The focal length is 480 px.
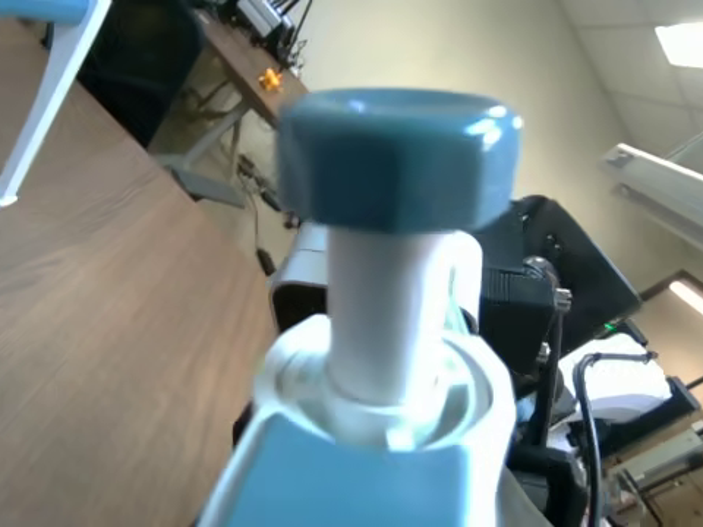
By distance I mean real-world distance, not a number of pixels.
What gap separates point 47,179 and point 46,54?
319mm

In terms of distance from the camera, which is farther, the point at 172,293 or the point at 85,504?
the point at 172,293

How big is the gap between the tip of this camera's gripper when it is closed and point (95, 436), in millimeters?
442

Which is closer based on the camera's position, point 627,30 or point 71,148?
point 71,148

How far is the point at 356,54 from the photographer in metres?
4.024

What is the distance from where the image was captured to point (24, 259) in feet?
1.636

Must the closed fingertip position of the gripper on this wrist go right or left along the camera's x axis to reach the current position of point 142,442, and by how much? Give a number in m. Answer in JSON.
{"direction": "left", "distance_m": 0.214}

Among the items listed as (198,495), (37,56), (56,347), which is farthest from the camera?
(37,56)

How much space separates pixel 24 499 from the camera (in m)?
0.361

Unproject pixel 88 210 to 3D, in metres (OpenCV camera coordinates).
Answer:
(-0.355, -0.072, 0.637)

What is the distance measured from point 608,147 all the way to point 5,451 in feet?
17.356

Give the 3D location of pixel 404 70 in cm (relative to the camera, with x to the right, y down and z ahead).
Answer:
(46.6, -167.4, 413.0)

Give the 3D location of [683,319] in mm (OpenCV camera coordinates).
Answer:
(3372, 574, 4804)

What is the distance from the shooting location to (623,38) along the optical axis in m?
3.841

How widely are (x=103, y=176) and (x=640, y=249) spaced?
5.606m

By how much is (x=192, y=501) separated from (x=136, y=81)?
109.1 centimetres

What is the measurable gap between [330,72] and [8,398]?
4.049 metres

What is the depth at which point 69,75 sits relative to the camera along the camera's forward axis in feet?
1.474

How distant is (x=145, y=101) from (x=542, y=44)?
4028mm

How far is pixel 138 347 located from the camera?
55.9 centimetres

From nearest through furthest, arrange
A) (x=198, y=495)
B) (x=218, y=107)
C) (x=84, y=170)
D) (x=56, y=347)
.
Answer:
(x=56, y=347), (x=198, y=495), (x=84, y=170), (x=218, y=107)

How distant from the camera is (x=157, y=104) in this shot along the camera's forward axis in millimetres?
1243

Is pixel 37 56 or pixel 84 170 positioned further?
pixel 37 56

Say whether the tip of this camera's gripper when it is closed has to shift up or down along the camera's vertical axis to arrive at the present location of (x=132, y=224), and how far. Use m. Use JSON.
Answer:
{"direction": "up", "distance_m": 0.093}

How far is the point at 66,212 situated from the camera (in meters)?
0.596

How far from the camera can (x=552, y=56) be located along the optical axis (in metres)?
4.263

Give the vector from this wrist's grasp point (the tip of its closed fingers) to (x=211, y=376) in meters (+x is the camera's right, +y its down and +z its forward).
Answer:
(-0.188, 0.118, 0.543)
